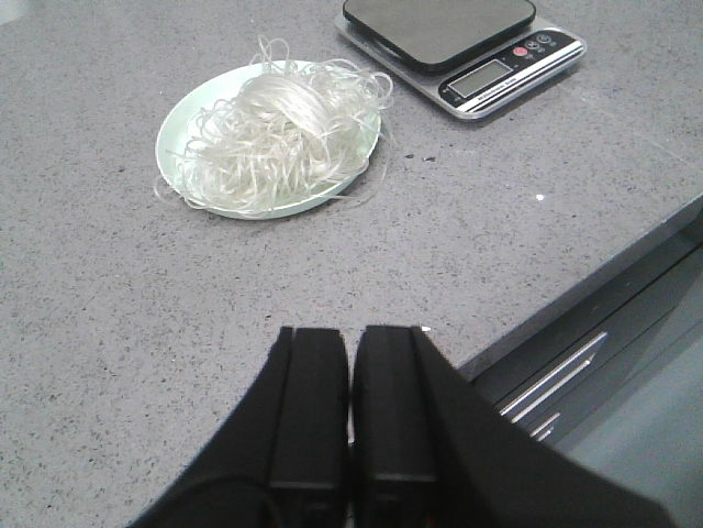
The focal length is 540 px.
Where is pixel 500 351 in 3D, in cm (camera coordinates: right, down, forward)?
(9.3, 7.0, 34.1)

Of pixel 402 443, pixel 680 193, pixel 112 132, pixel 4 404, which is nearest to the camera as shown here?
pixel 402 443

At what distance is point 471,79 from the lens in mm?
451

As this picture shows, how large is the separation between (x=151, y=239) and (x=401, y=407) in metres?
0.353

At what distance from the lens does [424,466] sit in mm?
77

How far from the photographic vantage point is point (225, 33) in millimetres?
577

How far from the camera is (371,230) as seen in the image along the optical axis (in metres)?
0.390

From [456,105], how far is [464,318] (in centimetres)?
18.4

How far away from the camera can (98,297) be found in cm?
37.5

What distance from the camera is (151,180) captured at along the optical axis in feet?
1.455

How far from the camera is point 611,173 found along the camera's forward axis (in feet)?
1.321

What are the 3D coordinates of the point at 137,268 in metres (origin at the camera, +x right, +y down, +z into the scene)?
(-0.154, 0.021, 0.388)

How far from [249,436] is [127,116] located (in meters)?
0.487

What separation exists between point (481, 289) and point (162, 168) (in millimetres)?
258

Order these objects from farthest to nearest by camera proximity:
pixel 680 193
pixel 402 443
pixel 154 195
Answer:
1. pixel 154 195
2. pixel 680 193
3. pixel 402 443

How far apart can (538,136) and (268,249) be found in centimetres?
23.2

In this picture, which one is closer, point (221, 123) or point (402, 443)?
point (402, 443)

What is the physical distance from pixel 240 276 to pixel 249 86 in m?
0.135

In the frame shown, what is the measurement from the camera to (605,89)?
1.518 ft

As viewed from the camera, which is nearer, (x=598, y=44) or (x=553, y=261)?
(x=553, y=261)

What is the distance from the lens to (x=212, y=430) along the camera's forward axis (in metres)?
0.309

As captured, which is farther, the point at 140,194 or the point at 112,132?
the point at 112,132

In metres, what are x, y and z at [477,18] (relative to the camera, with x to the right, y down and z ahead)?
(0.111, -0.197, 0.484)
